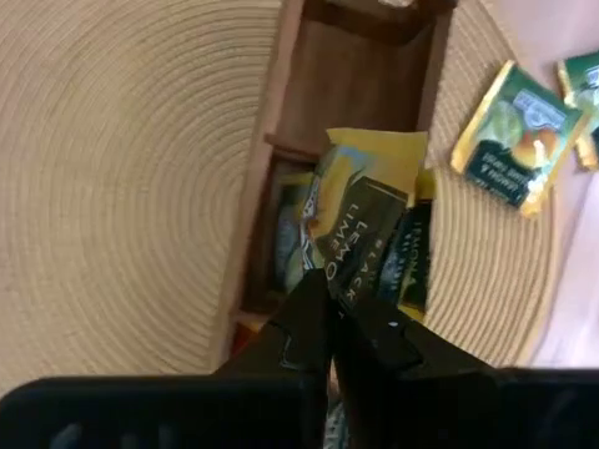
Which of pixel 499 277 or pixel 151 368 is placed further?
pixel 499 277

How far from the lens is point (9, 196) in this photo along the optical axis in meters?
0.200

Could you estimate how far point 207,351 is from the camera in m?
0.219

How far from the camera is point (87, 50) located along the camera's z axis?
0.675 ft

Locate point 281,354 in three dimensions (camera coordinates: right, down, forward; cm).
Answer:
(-0.3, 2.0, 6.3)

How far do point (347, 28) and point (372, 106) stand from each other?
4.3 cm

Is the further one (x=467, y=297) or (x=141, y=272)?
(x=467, y=297)

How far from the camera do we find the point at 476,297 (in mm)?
249

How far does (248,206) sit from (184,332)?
8.5cm

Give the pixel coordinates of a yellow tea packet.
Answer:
[371, 225]

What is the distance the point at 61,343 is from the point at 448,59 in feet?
0.878

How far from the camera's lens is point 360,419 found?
0.076m

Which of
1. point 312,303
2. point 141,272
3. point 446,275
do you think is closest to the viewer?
point 312,303

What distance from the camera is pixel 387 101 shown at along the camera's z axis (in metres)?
0.223

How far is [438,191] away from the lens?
24.5 centimetres

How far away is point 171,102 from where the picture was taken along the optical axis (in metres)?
0.214

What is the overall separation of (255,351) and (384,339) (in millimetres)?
21

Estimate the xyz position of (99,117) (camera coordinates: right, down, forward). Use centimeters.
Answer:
(-10.3, -5.5, 20.7)
